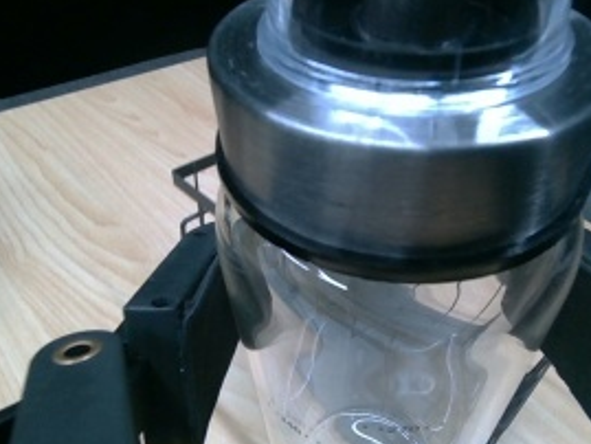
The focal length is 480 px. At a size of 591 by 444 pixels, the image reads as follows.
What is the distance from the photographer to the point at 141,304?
0.235ft

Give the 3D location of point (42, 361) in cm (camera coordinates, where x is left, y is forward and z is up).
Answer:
(3.3, 6.5, -1.8)

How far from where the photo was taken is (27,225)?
15.60 inches

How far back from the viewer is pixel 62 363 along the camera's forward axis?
6.4 centimetres

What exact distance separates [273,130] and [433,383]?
0.144 feet

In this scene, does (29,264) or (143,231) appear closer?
(29,264)

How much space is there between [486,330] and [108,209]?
0.40 m

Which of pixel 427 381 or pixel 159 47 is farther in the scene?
pixel 159 47

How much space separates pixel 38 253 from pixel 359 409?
363 millimetres

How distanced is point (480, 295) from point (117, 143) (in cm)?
47.5

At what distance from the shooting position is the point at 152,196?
43.2cm

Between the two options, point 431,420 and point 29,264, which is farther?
point 29,264

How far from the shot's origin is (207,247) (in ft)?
0.29

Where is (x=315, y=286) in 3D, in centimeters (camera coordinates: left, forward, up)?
(-0.3, 6.2, -0.8)

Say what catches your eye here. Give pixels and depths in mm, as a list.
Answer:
- bottle [403,172]: 50 mm

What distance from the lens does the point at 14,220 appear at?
0.40 m

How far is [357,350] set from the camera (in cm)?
6.7

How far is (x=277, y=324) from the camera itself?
0.07 metres
